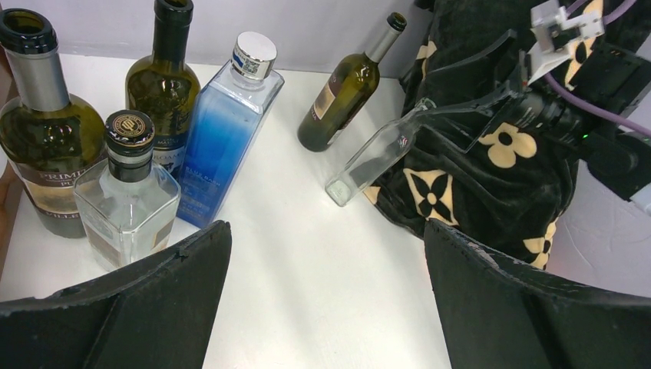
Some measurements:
If the dark bottle at 161,80 were perfectly sharp in this shot, would any blur on the wine bottle at 353,81 come from it being behind the focus or in front of the focus?
Options: behind the focus | in front of the focus

behind the focus

In a photo editor, should I drag the wine bottle at 353,81 left or right to bring it horizontally closer to the dark bottle at 161,80?
Options: left | right

left

If both were identical tools, which would look larger to this wrist camera, the wine bottle at 353,81 or the dark bottle at 161,80?
Options: the dark bottle | the wine bottle

the dark bottle

After rotating the image 360 degrees, does the wine bottle at 353,81 appear to the left of the dark bottle at 161,80?
Options: yes | no

no

